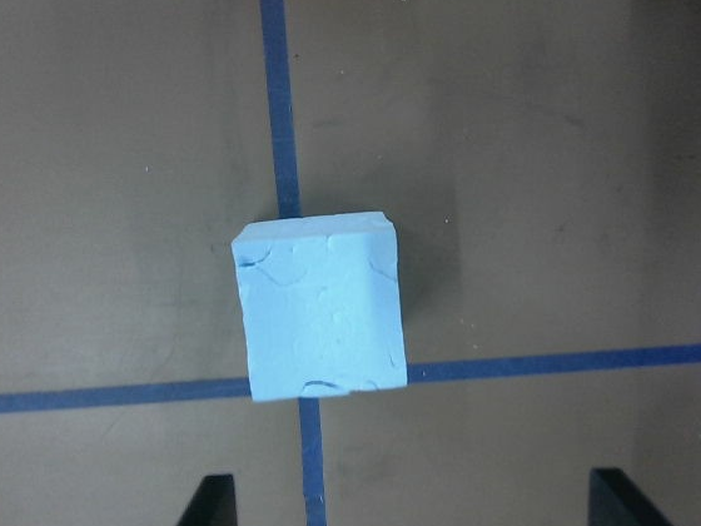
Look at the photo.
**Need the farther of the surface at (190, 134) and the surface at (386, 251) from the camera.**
surface at (190, 134)

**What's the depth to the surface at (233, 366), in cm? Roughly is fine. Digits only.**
28

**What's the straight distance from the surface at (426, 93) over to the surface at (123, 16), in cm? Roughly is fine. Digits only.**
13

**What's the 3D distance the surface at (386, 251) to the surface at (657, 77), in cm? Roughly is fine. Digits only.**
15

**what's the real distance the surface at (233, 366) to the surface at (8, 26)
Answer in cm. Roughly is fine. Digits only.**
17

